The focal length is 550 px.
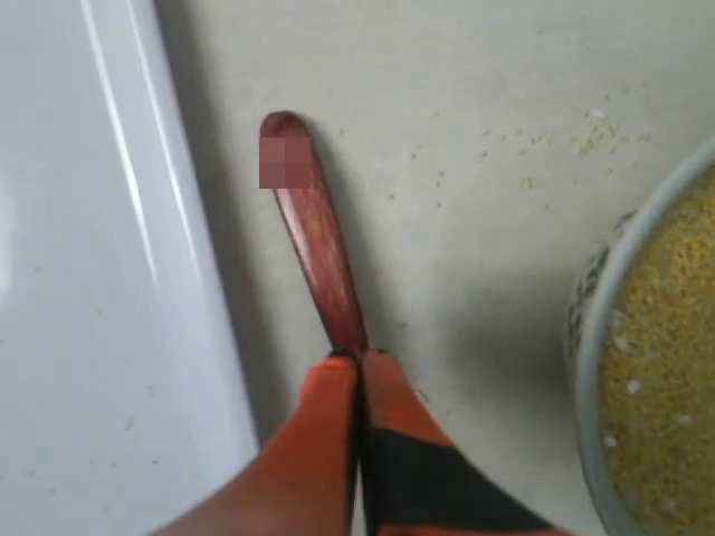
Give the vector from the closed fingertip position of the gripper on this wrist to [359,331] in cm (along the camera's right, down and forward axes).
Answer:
(-0.1, -0.8, 2.6)

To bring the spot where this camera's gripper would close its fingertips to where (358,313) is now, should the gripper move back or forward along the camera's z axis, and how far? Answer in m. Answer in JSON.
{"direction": "forward", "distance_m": 0.027}

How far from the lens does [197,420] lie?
15.5 centimetres

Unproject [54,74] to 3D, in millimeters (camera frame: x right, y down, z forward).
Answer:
(-78, -44, 143)

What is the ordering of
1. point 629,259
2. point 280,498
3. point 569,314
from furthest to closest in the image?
point 569,314 > point 629,259 > point 280,498

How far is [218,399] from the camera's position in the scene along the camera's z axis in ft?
0.505

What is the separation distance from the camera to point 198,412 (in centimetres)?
15.4

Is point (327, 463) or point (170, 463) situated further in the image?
point (170, 463)

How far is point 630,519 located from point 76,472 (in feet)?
0.466

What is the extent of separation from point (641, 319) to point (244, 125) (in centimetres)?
10.8

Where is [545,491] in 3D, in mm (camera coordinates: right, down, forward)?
(58, 76, 170)

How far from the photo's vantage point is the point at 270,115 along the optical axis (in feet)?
0.483

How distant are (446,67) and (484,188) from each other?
3.5 centimetres

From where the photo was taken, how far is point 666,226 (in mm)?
118

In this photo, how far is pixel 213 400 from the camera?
15.4 centimetres

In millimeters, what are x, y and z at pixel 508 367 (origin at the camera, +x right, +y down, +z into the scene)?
(46, 37, 165)

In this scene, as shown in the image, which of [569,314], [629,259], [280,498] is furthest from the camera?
[569,314]

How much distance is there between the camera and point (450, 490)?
0.068 metres

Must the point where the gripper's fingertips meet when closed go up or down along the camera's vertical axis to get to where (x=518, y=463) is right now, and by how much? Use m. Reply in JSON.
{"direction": "down", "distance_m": 0.035}

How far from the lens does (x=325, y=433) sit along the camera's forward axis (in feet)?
0.270

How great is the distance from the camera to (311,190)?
143 mm

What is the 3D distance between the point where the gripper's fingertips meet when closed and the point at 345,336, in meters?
0.026

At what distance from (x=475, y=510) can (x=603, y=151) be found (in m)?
0.127

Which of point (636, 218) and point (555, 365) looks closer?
point (636, 218)

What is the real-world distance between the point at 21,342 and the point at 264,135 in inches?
3.45

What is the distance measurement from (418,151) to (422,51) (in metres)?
0.027
